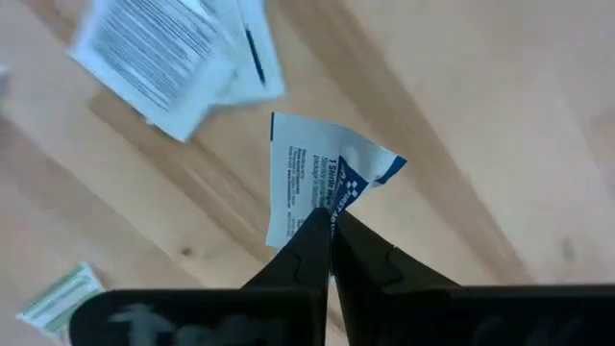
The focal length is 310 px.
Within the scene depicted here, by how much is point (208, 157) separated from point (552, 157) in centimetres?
13.9

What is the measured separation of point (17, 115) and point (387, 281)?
15.3 cm

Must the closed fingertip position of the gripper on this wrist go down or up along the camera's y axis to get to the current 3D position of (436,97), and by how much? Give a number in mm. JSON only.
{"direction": "up", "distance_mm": 46}

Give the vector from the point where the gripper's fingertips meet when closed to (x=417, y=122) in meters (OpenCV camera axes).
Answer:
(0.033, -0.038, 0.011)

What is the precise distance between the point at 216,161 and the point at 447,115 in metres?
0.093

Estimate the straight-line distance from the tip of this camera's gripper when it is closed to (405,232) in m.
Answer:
0.048

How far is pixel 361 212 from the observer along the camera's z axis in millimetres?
138

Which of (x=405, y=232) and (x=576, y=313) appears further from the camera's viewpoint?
(x=405, y=232)

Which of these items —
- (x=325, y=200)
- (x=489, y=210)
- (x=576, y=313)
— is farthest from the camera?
(x=489, y=210)

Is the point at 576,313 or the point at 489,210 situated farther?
the point at 489,210

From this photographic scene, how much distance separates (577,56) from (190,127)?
0.469 feet

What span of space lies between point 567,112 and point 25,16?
20.1 cm

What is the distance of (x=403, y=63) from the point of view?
0.112 m

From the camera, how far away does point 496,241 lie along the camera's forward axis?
0.141 metres

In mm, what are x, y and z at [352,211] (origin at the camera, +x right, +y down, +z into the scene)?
(21, 17, 138)

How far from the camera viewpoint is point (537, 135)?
12.1 cm

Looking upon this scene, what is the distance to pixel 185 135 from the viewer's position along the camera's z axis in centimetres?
12.5

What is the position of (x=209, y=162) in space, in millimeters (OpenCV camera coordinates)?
(-40, -4, 131)

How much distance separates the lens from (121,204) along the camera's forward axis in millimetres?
141

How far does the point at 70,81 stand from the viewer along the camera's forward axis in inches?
4.70

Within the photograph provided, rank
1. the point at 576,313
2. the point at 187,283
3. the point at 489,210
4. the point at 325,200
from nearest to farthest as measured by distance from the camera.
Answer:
the point at 576,313 < the point at 325,200 < the point at 489,210 < the point at 187,283

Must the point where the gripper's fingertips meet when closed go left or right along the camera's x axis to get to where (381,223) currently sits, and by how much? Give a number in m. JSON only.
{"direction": "right", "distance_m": 0.024}

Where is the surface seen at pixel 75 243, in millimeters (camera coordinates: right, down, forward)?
(-111, 34, 151)

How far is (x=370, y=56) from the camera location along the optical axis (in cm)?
11.2

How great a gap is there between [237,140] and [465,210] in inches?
3.97

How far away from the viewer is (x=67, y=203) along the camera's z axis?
14.1 centimetres
